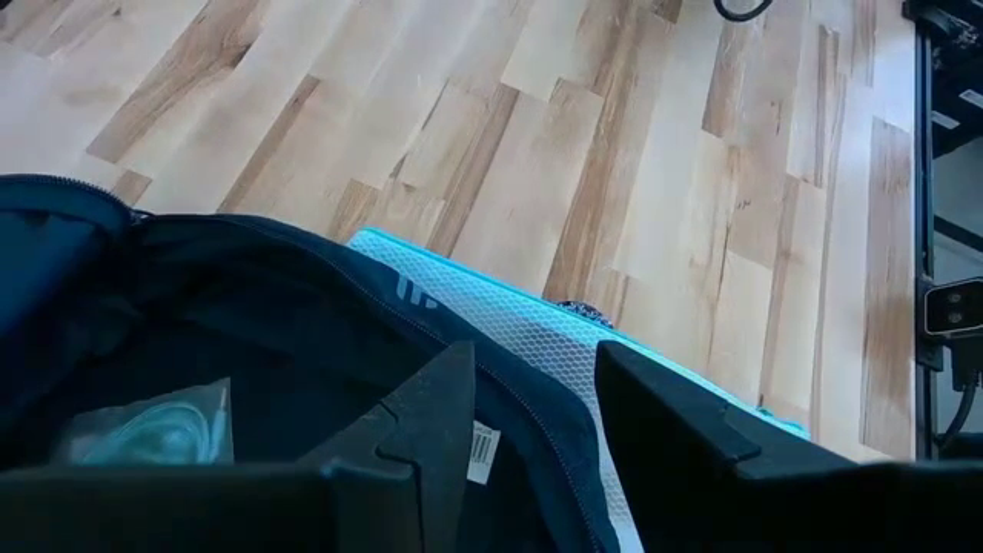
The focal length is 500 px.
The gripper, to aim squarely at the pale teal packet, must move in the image down.
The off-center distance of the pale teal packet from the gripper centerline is 19.4 cm left.
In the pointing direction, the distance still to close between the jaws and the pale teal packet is 12.4 cm.
